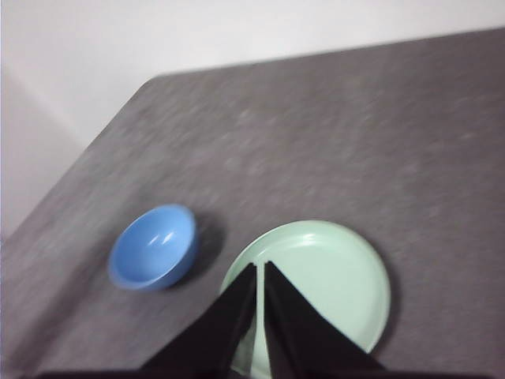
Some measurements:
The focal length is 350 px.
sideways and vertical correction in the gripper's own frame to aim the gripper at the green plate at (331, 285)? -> 0.086 m right, 0.188 m down
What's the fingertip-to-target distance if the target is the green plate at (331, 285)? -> about 0.322 m
